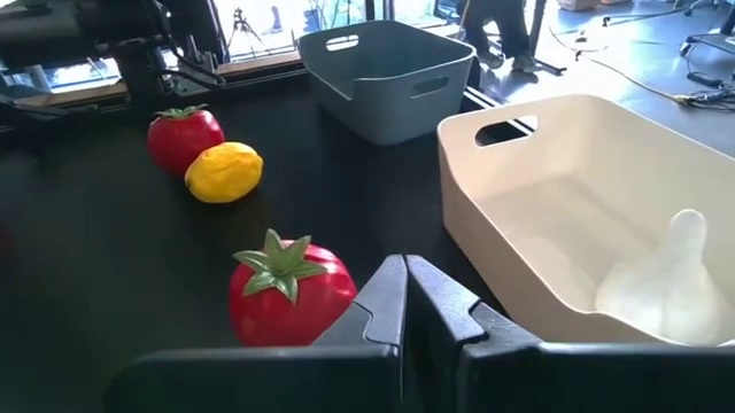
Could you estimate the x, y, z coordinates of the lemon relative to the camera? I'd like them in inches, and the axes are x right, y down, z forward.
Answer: (-5.0, -1.0, 12.4)
